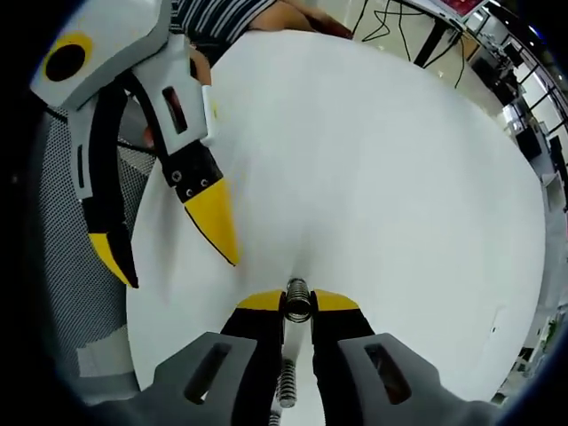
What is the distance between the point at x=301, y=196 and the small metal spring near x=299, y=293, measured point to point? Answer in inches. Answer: Close to 3.3in.
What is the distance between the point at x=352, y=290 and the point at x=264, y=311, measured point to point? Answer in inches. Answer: Close to 3.9in.
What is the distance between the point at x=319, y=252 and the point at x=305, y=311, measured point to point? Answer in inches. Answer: Close to 2.5in.
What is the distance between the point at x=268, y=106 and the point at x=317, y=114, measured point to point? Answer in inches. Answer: Close to 2.2in.
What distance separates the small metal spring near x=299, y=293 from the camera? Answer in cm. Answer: I'd estimate 11.2cm.
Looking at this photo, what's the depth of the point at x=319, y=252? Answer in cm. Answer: Somewhere near 15.6cm.
